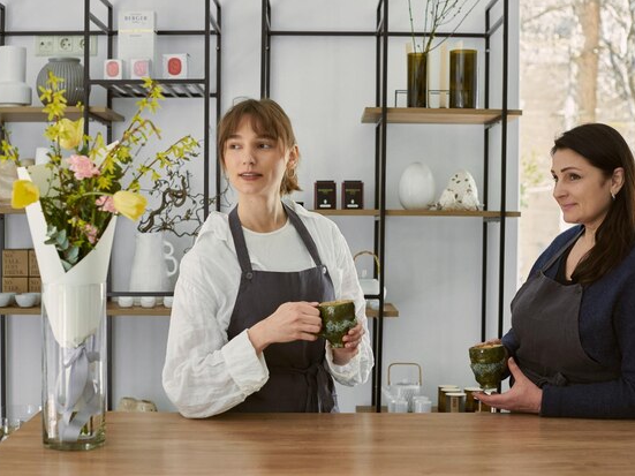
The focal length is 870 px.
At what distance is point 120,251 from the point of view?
401 cm

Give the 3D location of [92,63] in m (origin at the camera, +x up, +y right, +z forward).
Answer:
(0.80, -1.03, 4.00)

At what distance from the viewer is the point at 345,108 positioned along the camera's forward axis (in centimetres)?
401

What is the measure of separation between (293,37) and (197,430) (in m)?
2.55

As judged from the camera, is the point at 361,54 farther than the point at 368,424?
Yes

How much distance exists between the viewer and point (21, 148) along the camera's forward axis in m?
4.01

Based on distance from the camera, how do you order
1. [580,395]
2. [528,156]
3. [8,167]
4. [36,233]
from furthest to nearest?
[528,156] → [8,167] → [580,395] → [36,233]

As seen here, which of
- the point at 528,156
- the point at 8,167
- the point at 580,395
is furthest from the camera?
the point at 528,156

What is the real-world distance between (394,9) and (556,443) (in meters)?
2.70

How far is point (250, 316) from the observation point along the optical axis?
2062mm

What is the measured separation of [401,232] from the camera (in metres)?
4.04

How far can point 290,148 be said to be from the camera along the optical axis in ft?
7.23

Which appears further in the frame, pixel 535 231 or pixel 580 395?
pixel 535 231

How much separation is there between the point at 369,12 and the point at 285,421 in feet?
8.47

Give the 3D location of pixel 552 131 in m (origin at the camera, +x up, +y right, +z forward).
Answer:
(0.58, 1.28, 4.74)

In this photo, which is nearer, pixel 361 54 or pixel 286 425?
pixel 286 425

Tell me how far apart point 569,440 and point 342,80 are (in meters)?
2.54

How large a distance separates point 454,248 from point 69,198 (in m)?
2.67

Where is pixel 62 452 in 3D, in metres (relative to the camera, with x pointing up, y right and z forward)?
(-0.41, -0.48, 1.65)

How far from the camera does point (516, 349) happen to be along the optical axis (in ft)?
7.27

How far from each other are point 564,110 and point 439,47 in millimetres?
1109

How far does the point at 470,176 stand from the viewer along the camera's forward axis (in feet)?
12.3

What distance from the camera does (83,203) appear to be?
162 cm
